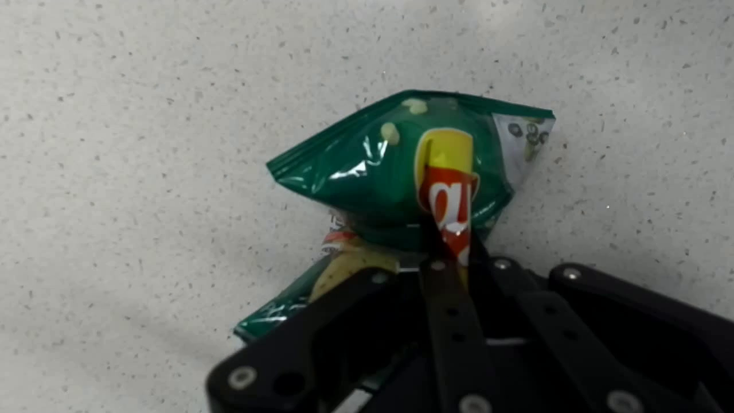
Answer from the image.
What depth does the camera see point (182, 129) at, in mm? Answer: About 212 millimeters from the camera.
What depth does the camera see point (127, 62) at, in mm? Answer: About 206 millimeters from the camera.
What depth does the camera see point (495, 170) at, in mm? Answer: About 151 millimeters from the camera.
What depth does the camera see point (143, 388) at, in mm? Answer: About 248 millimeters from the camera.
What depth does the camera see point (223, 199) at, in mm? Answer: About 218 millimeters from the camera.
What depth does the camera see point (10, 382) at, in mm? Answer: About 253 millimeters from the camera.
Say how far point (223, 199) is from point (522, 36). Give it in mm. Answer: That's roughly 166 millimeters.
